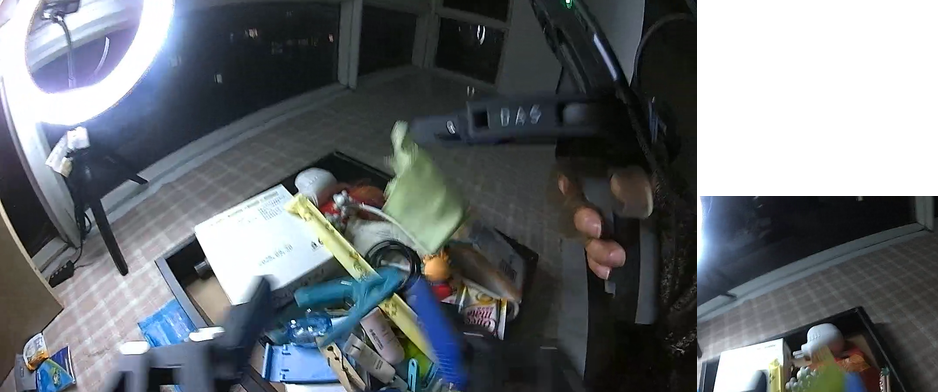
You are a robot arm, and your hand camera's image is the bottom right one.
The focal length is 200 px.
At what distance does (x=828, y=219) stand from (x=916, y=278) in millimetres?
297

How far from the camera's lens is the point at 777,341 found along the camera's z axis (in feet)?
0.98

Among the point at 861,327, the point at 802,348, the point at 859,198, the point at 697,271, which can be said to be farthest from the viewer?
the point at 859,198

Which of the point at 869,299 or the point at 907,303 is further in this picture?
the point at 869,299

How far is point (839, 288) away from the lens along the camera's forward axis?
0.49 meters

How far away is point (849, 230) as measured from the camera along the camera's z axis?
2.014 feet

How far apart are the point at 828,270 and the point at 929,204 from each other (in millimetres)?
446

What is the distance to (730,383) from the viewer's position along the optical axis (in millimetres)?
259

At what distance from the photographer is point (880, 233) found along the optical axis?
2.115 feet

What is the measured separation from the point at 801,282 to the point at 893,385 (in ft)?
1.22

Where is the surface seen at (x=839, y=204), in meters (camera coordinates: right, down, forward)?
(0.066, -0.267, 0.560)

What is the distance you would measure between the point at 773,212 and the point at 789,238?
0.295 feet

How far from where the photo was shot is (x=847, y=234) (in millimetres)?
619

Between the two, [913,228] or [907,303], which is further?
[913,228]

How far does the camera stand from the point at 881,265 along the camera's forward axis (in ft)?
1.73

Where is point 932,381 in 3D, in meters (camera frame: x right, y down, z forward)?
(0.179, 0.127, 0.253)

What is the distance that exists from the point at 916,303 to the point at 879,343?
0.560 feet

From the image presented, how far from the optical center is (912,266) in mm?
497

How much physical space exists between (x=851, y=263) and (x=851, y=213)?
0.16 m

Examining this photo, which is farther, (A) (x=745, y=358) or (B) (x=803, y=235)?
(B) (x=803, y=235)

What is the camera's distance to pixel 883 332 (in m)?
0.35

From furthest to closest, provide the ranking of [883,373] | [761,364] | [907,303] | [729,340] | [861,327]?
[729,340] → [907,303] → [861,327] → [761,364] → [883,373]

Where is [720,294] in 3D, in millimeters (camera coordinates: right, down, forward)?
(-289, -4, 560)
